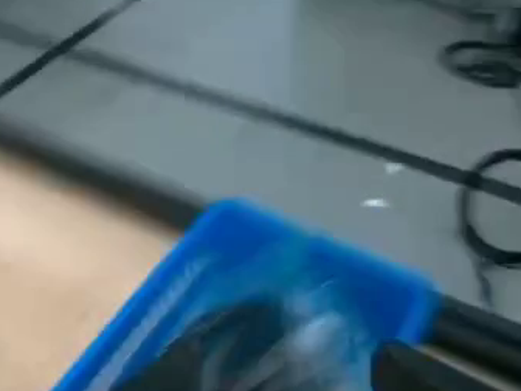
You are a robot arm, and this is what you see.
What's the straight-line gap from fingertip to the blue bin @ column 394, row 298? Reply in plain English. The blue bin @ column 394, row 298 sits 13.4 cm from the gripper's fingertips.
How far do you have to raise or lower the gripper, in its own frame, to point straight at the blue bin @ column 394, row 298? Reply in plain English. For the arm to point straight at the blue bin @ column 394, row 298, its up/down shift in the gripper's own frame is 3.7 cm down.
